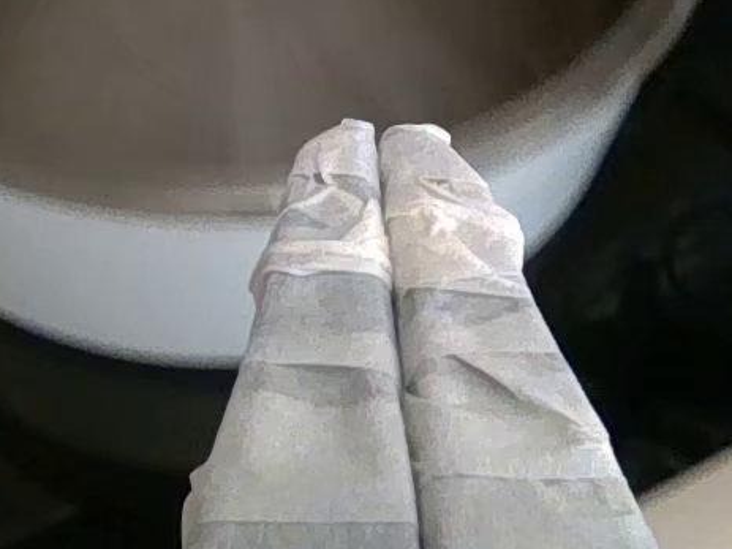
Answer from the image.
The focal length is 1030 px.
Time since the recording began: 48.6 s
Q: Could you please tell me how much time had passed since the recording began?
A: 48.6 seconds
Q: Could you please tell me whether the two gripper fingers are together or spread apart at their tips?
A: The two fingers are close together at their tips.
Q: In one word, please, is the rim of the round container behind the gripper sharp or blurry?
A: Blurry
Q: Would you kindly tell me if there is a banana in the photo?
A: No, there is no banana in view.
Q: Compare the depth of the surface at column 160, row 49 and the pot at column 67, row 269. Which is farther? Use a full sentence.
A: Between the surface at column 160, row 49 and the pot at column 67, row 269, the one lying at greater depth is the surface at column 160, row 49.
